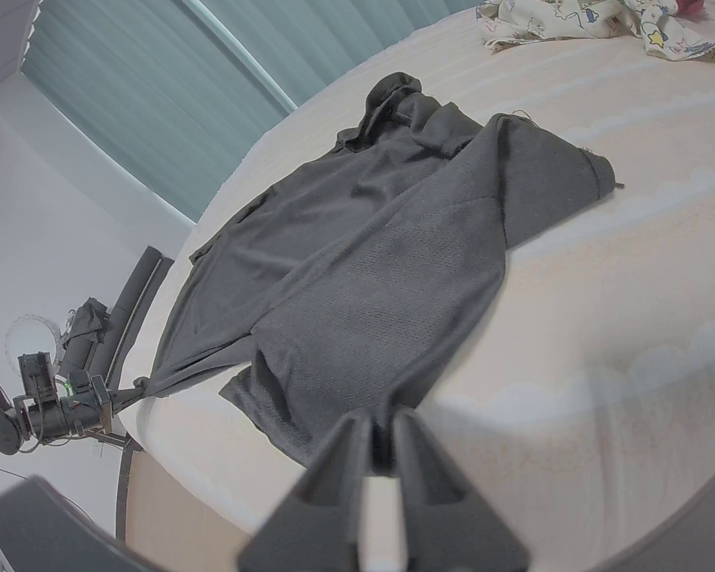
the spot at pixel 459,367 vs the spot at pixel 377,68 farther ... The spot at pixel 377,68.
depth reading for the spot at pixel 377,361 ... 134 mm.
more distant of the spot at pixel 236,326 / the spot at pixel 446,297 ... The spot at pixel 236,326.
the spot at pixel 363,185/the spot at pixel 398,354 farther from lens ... The spot at pixel 363,185.
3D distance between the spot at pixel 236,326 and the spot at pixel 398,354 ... 179 mm.
